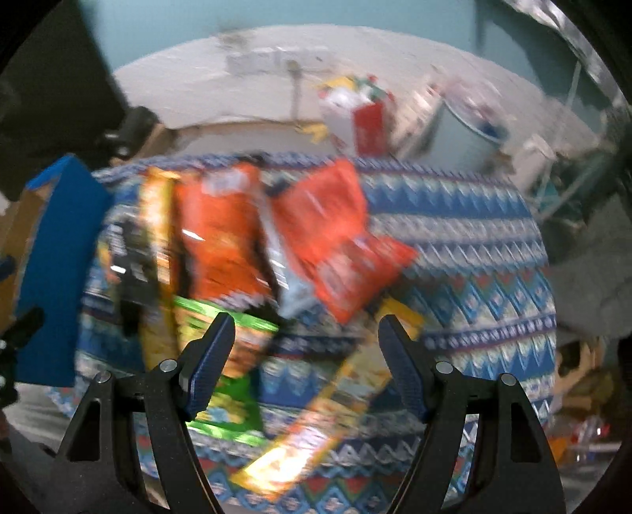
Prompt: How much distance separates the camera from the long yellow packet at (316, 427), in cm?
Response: The long yellow packet at (316, 427) is at a depth of 15.5 centimetres.

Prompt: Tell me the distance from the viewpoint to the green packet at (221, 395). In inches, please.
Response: The green packet at (221, 395) has a depth from the camera of 6.4 inches.

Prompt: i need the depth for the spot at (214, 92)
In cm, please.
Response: The depth of the spot at (214, 92) is 68.7 centimetres.

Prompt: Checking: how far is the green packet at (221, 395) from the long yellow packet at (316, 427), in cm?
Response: The green packet at (221, 395) and the long yellow packet at (316, 427) are 7.8 centimetres apart.

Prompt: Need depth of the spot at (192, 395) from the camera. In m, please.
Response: In camera coordinates, the spot at (192, 395) has a depth of 0.062 metres.

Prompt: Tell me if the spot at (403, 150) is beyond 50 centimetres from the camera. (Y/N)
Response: Y

